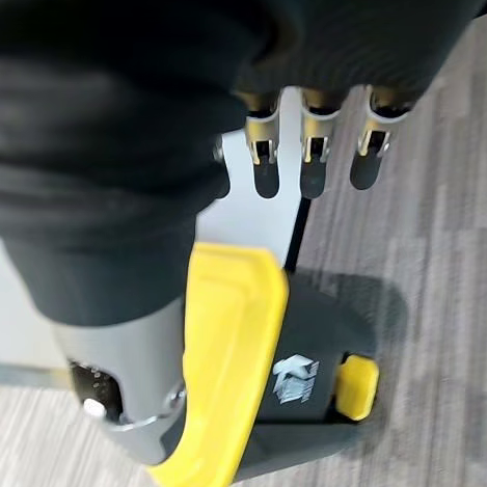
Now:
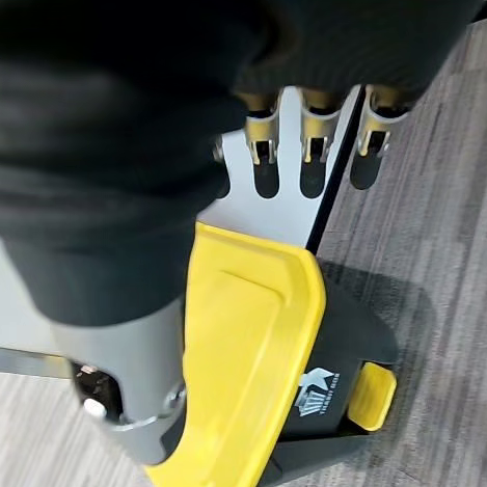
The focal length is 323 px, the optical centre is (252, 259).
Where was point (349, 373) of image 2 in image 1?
[328, 363]
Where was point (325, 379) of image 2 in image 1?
[303, 367]
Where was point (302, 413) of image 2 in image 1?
[283, 400]
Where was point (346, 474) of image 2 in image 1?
[342, 465]
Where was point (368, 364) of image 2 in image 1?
[350, 357]
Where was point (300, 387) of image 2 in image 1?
[276, 375]
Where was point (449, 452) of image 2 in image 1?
[432, 431]
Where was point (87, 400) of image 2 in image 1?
on the gripper
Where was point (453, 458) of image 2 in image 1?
[437, 436]
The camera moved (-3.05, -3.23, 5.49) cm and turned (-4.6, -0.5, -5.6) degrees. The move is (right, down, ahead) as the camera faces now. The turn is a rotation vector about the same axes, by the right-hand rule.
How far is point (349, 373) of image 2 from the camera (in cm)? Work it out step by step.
In image 1: (328, 363)
Lens distortion: small
Without the rotation = (328, 363) rotated by (4.6, 0.5, 5.6) degrees = (320, 342)
Shift in y = 342 − 373 = -31 px
Pixels from centre = 342 − 259 = 83 px
Depth = (focal length × move down − pixels from centre × move ahead) ÷ shift = (323 × (-3.23) − 83 × 5.49) ÷ (-31) = (-1043.29 − 455.67) ÷ (-31) = -1498.96 ÷ (-31) = 48.4 cm
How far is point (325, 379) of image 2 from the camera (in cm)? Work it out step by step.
In image 1: (303, 367)
Lens distortion: small
Without the rotation = (303, 367) rotated by (4.6, 0.5, 5.6) degrees = (295, 343)
Shift in y = 343 − 379 = -36 px
Pixels from centre = 343 − 259 = 84 px
Depth = (focal length × move down − pixels from centre × move ahead) ÷ shift = (323 × (-3.23) − 84 × 5.49) ÷ (-36) = (-1043.29 − 461.16) ÷ (-36) = -1504.45 ÷ (-36) = 41.8 cm
